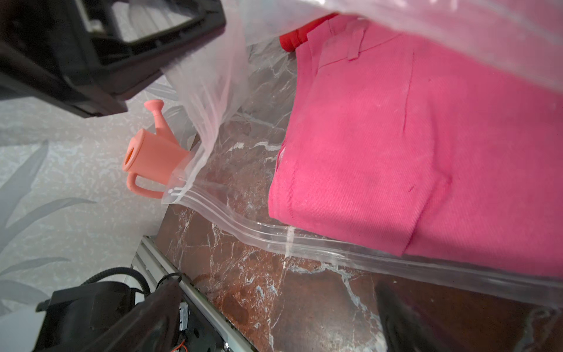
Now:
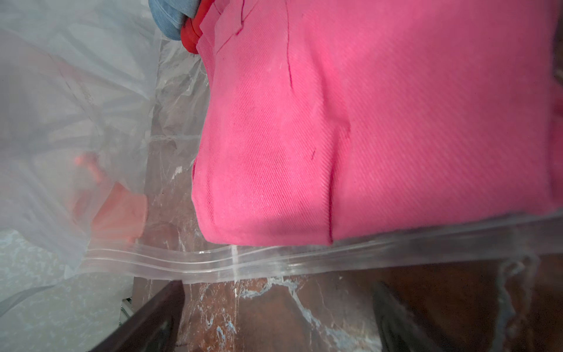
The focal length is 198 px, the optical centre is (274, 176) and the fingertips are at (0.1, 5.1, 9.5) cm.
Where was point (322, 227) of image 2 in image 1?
[403, 242]
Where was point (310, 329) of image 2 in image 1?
[356, 310]
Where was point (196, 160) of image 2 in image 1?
[284, 151]
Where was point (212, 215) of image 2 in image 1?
[290, 199]
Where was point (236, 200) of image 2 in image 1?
[323, 196]
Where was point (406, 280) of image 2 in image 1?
[452, 298]
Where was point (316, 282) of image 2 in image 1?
[371, 279]
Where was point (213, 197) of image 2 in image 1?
[296, 186]
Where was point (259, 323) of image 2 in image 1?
[304, 294]
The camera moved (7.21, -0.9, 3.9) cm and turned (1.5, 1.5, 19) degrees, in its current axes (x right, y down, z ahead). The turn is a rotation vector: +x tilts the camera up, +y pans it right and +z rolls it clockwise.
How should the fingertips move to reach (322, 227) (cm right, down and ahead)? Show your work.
Match in image 1: (403, 242)
Lens distortion: small
Without the rotation = (403, 242) rotated by (-1.5, -1.5, -19) degrees = (412, 202)
Disparity in x = 412 - 322 = 90 px
Pixels from centre = 412 - 274 = 138 px
Depth = (focal length * move right - pixels from centre * move ahead) / disparity = (198 * 7.21 - 138 * 3.9) / 90 = (1427.58 - 538.2) / 90 = 889.38 / 90 = 9.9 cm
Right of the camera ≈ 2.4 cm
Down from the camera ≈ 2.4 cm
From the fingertips = (right, down, depth) - fingertips = (2.4, 2.4, 9.9) - (0.1, 5.1, 9.5) = (2.3, -2.7, 0.4) cm
Between the fingers? no
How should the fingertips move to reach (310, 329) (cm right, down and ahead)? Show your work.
Match in image 1: (356, 310)
Lens distortion: small
Without the rotation = (356, 310) rotated by (-1.5, -1.5, -19) degrees = (391, 282)
Disparity in x = 391 - 310 = 81 px
Pixels from centre = 391 - 274 = 117 px
Depth = (focal length * move right - pixels from centre * move ahead) / disparity = (198 * 7.21 - 117 * 3.9) / 81 = (1427.58 - 456.3) / 81 = 971.28 / 81 = 12.0 cm
Right of the camera ≈ 2.2 cm
Down from the camera ≈ 8.6 cm
From the fingertips = (right, down, depth) - fingertips = (2.2, 8.6, 12.0) - (0.1, 5.1, 9.5) = (2.1, 3.5, 2.5) cm
Between the fingers? no
